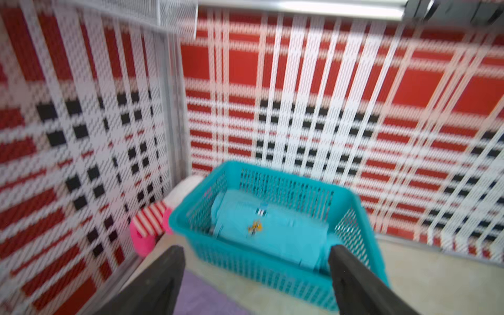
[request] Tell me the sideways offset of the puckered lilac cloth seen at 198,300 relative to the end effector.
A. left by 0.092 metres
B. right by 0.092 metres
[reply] A. left by 0.092 metres
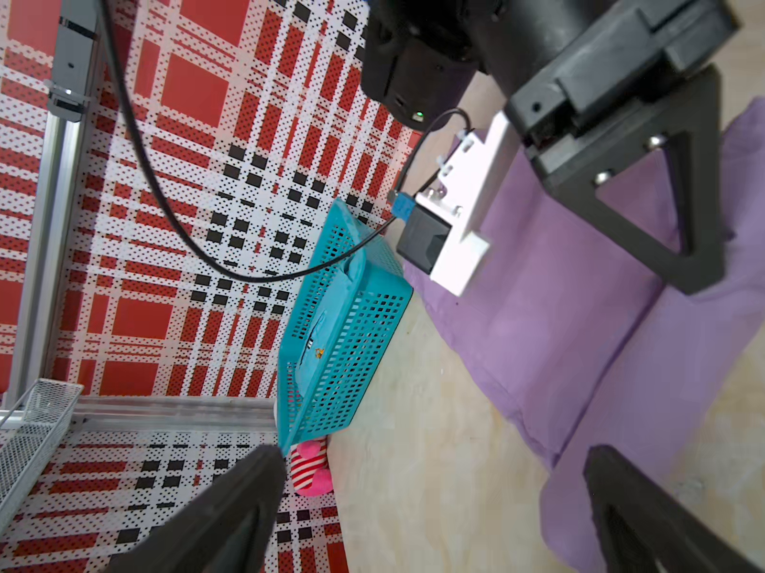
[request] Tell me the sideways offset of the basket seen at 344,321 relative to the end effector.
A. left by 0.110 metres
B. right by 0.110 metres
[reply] A. left by 0.110 metres
